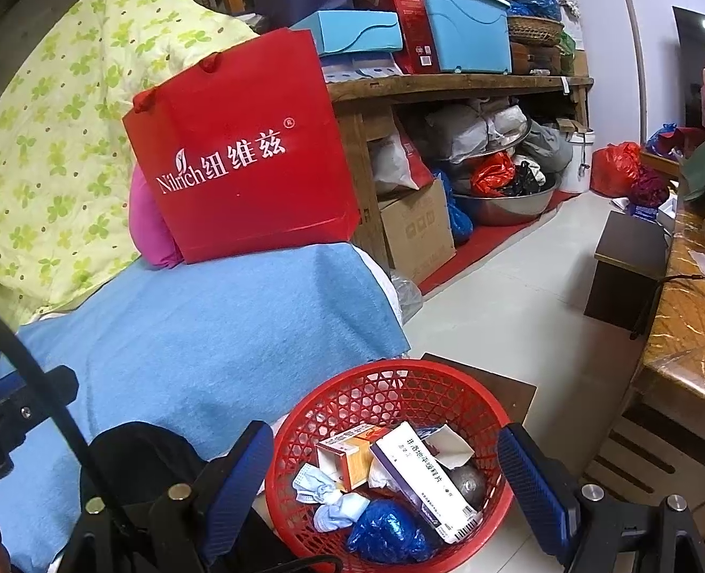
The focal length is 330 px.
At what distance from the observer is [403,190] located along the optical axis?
36.48 inches

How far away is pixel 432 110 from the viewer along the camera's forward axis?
3.409 ft

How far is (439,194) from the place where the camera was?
1020 mm

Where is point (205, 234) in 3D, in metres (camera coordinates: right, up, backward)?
(-0.253, 0.096, -0.525)

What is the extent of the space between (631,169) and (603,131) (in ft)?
1.522

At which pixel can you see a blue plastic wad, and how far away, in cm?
(385,534), 23.9 cm

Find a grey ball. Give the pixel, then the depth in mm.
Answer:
(467, 483), 264 mm

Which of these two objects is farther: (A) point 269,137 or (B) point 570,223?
(B) point 570,223

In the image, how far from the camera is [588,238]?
3.528 ft

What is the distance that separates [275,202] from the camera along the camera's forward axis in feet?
1.500

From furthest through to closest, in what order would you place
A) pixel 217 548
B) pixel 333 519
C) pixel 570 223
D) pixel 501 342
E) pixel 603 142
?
1. pixel 603 142
2. pixel 570 223
3. pixel 501 342
4. pixel 333 519
5. pixel 217 548

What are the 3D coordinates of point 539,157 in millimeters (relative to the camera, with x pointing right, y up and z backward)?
(774, 587, -1171)

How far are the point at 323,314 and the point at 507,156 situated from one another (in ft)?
3.603

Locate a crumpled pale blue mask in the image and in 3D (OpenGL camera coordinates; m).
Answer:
(330,496), at (-0.026, -0.208, -0.280)

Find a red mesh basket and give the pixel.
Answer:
[324,416]

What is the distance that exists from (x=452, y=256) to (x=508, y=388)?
2.561 feet

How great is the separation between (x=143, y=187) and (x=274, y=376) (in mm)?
546

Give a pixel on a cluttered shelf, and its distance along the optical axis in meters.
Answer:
[463, 85], 0.768 meters

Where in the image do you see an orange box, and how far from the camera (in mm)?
(348,451), 297 mm

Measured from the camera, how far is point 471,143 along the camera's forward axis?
103.8cm

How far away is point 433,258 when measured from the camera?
3.540 ft

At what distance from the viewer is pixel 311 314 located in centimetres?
38.0

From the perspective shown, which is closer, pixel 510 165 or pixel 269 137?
pixel 269 137
